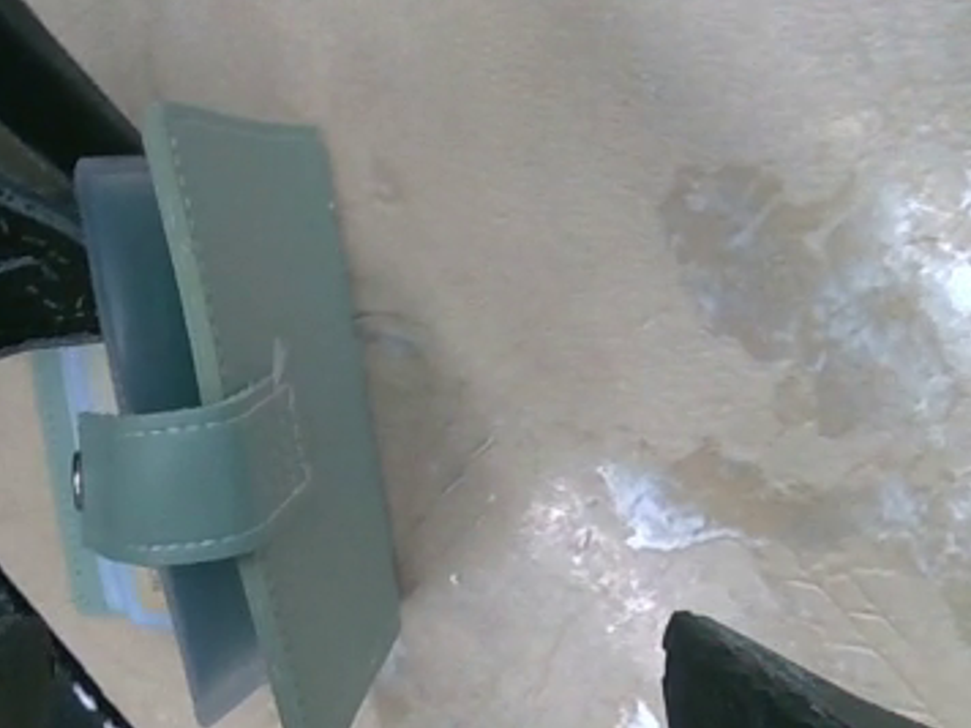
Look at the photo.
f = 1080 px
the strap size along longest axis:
35 mm
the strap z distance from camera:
148 mm
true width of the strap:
21 mm
